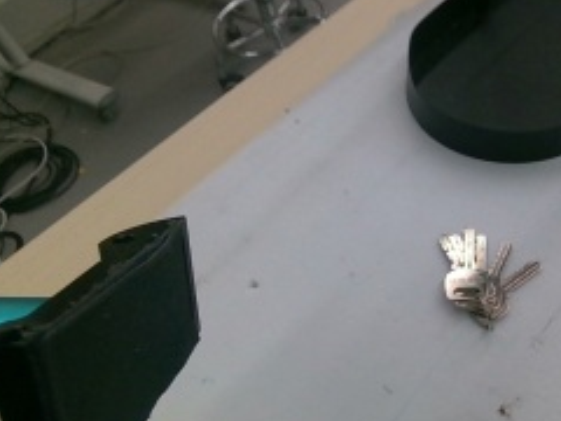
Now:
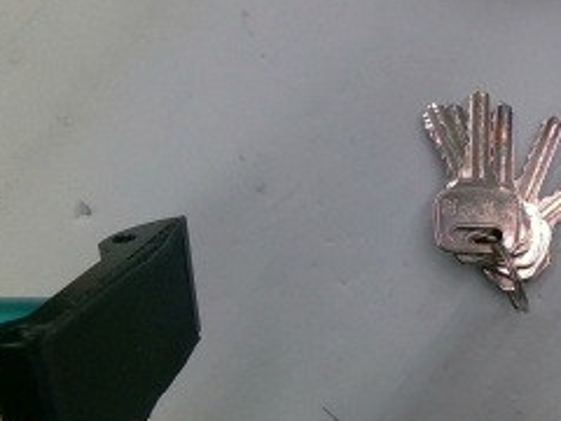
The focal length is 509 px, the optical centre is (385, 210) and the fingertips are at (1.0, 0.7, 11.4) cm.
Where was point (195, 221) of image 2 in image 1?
[315, 290]
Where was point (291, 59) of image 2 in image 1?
[370, 213]
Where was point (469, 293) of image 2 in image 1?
[463, 327]
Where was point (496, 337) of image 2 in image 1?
[479, 350]
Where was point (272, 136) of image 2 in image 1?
[358, 249]
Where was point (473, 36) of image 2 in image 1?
[465, 202]
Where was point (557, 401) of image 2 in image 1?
[514, 383]
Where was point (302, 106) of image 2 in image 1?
[375, 235]
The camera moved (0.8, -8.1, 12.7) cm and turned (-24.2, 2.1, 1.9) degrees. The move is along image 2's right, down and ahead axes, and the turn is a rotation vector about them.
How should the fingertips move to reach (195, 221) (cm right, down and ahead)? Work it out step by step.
Same point in image 1: (315, 290)
Lens distortion: small
Without the rotation = (315, 290) rotated by (24.2, -2.1, -1.9) degrees = (293, 74)
Parallax in y = 74 − 221 = -147 px
Pixels from centre = 74 − 210 = -136 px
Depth = (focal length × move down − pixels from centre × move ahead) / parallax = (509 × (-8.1) − (-136) × 12.7) / (-147) = (-4122.9 − (-1727.2)) / (-147) = -2395.7 / (-147) = 16.3 cm
Right of the camera = (x − centre x) × depth / focal length = (195 − 385) × 16.3 / 509 = -6.1 cm
Down from the camera = (y − centre y) × depth / focal length = (221 − 210) × 16.3 / 509 = 0.4 cm
Offset = (right, down, depth) − fingertips = (-6.1, 0.4, 16.3) − (1.0, 0.7, 11.4) = (-7.1, -0.3, 4.9) cm
Between the fingers? no
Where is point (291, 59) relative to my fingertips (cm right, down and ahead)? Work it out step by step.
Same point in image 1: (370, 213)
Lens distortion: small
Without the rotation = (370, 213) rotated by (24.2, -2.1, -1.9) degrees = (345, -14)
Parallax in y = -14 − 59 = -73 px
Pixels from centre = -14 − 210 = -224 px
Depth = (focal length × move down − pixels from centre × move ahead) / parallax = (509 × (-8.1) − (-224) × 12.7) / (-73) = (-4122.9 − (-2844.8)) / (-73) = -1278.1 / (-73) = 17.5 cm
Right of the camera = (x − centre x) × depth / focal length = (291 − 385) × 17.5 / 509 = -3.2 cm
Down from the camera = (y − centre y) × depth / focal length = (59 − 210) × 17.5 / 509 = -5.2 cm
Offset = (right, down, depth) − fingertips = (-3.2, -5.2, 17.5) − (1.0, 0.7, 11.4) = (-4.2, -5.9, 6.1) cm
Between the fingers? no
